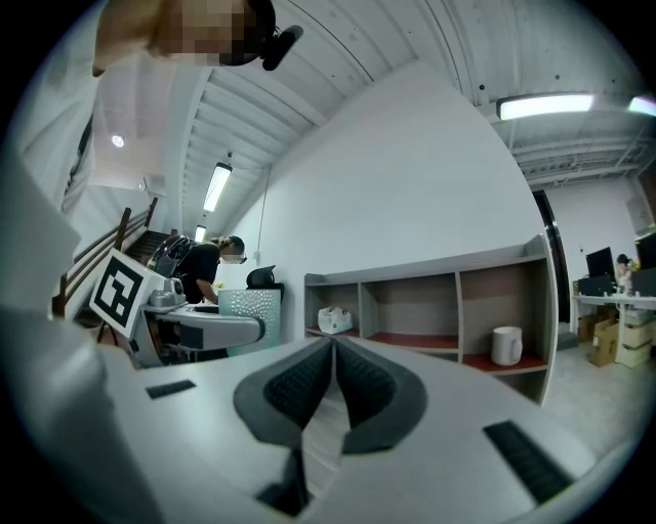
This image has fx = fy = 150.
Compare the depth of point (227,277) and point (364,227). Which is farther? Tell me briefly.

point (227,277)

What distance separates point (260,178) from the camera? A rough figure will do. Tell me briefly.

That's 201 centimetres.

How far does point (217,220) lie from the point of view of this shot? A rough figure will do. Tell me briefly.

Looks like 306 centimetres.

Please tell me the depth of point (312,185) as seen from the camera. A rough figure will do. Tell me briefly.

Its depth is about 106 centimetres.

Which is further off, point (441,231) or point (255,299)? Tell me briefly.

It would be point (441,231).

